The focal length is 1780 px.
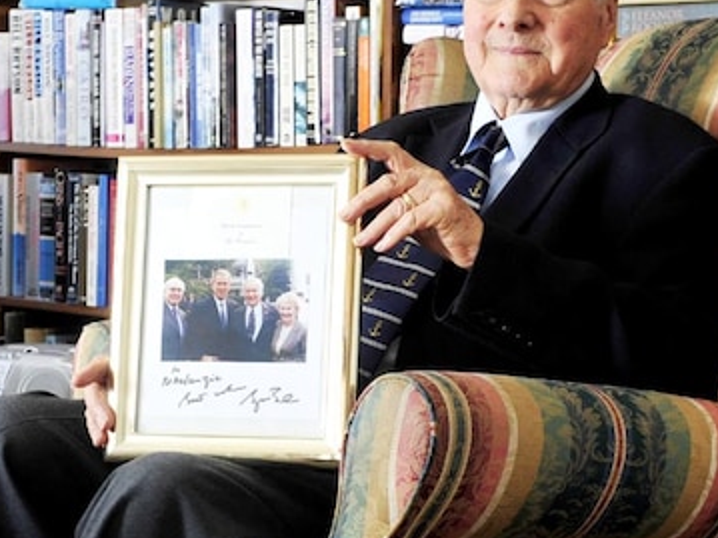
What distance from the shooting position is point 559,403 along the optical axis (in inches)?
60.8

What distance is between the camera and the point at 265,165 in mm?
1711

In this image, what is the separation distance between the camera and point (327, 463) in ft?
5.51

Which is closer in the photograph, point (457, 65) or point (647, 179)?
point (647, 179)

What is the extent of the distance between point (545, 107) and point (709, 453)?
50 cm

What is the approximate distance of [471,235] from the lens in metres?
1.63

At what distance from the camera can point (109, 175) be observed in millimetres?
3303

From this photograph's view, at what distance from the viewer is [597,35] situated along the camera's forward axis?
6.40 feet

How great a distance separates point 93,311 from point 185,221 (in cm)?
153

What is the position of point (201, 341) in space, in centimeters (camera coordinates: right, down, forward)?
(-15, 7, 173)

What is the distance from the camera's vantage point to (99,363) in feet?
6.05

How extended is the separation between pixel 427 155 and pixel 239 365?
467 mm

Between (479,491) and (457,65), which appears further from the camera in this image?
(457,65)

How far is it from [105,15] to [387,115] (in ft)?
2.10

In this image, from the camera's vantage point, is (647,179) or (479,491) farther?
(647,179)

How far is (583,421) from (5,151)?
211 centimetres

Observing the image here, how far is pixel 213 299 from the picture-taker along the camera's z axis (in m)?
1.73

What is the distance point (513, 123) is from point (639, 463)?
1.69 feet

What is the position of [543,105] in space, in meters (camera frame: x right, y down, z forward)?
(0.20, -0.18, 1.96)

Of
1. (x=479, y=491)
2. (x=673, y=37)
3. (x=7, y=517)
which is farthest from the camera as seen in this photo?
(x=673, y=37)

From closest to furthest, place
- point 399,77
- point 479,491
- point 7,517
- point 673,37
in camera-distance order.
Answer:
point 479,491 → point 7,517 → point 673,37 → point 399,77

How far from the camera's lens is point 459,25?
2.79m

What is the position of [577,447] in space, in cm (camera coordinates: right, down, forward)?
(19, 15, 153)
